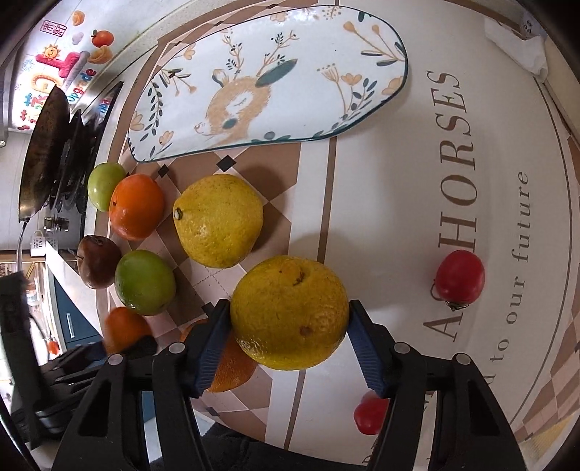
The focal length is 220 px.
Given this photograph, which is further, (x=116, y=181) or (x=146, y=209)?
(x=116, y=181)

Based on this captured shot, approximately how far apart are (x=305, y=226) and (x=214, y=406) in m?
0.198

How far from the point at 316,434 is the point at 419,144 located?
237 mm

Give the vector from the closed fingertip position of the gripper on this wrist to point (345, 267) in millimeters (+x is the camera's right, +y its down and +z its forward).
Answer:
(34, -24, 7)

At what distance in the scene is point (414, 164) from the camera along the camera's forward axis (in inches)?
4.70

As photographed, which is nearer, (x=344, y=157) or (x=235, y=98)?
(x=344, y=157)

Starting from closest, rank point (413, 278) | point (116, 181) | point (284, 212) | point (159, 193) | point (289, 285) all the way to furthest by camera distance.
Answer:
1. point (289, 285)
2. point (413, 278)
3. point (284, 212)
4. point (159, 193)
5. point (116, 181)

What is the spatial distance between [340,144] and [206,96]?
140 millimetres

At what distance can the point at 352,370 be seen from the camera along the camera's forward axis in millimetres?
133

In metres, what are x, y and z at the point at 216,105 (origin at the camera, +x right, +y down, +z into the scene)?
(-0.063, -0.124, 0.162)

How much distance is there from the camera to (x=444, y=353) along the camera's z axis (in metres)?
0.111

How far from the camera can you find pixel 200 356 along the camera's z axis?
0.229 feet

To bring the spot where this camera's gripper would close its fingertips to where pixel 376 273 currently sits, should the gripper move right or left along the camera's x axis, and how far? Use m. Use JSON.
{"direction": "right", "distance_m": 0.053}

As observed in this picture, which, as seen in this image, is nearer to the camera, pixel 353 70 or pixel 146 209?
pixel 353 70

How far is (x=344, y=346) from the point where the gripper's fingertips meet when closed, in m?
0.047

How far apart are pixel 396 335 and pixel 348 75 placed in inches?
7.20

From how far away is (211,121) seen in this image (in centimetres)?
16.4

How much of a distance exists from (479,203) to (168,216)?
25.2 centimetres

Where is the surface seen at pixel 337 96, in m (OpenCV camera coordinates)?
(0.033, -0.103, 0.126)

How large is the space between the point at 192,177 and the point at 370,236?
153mm

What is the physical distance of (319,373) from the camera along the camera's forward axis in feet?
0.461

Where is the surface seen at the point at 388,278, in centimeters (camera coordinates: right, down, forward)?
(6.1, 2.0, 12.6)

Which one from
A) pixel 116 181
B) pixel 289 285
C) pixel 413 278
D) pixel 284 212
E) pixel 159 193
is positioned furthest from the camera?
pixel 116 181

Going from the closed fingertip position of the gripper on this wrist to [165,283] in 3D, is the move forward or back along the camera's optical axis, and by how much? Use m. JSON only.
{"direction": "forward", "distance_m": 0.028}

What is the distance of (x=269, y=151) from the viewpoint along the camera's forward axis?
0.153m

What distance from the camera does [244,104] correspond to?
6.01 inches

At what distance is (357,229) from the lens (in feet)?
0.437
